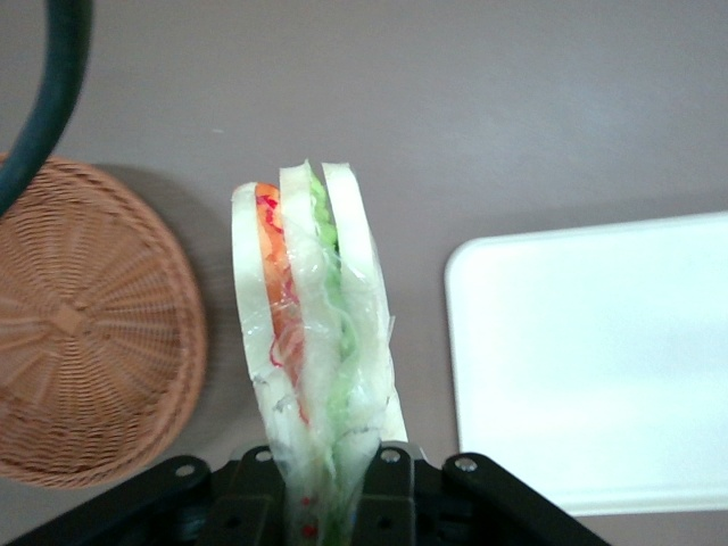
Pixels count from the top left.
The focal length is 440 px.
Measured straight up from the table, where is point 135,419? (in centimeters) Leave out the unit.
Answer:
1.6
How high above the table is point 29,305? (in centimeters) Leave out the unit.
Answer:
1.5
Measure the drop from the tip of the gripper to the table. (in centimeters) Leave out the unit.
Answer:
24.0
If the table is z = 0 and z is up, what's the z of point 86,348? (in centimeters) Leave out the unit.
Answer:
1.6
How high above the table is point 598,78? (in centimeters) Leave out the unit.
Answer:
0.0
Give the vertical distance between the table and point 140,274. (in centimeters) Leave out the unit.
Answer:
1.7
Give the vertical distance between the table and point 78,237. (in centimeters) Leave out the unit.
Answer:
1.5
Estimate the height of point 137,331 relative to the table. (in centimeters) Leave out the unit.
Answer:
1.6
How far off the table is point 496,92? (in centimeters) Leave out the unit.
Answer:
0.0
